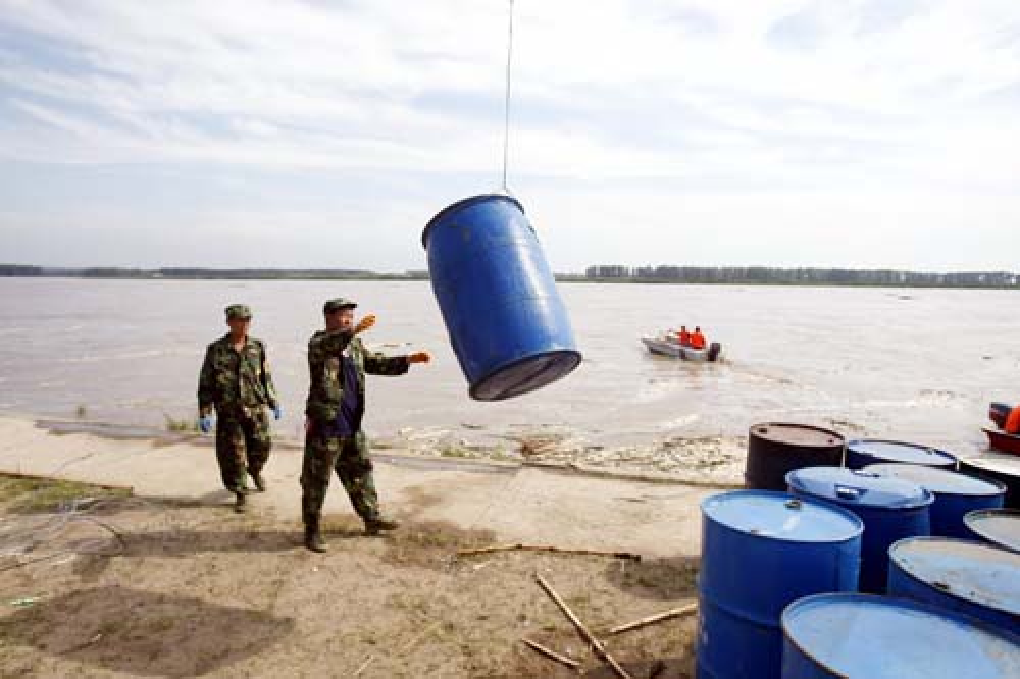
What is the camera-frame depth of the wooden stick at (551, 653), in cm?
375.7
